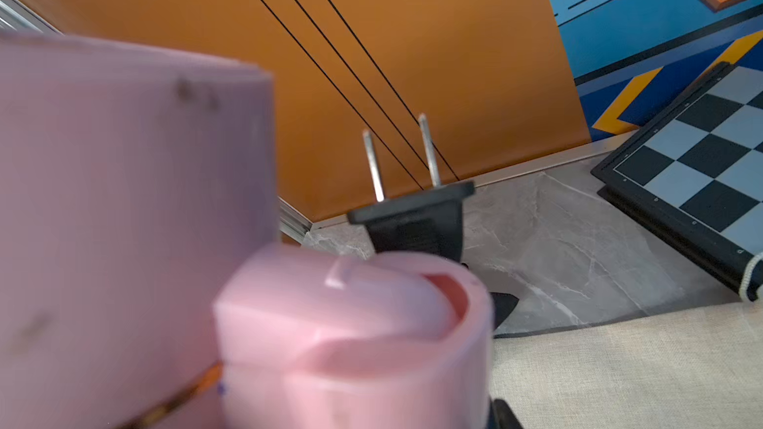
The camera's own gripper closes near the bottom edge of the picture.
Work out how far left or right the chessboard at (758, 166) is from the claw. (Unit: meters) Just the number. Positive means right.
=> 0.279
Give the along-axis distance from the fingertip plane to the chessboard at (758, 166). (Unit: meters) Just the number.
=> 0.201
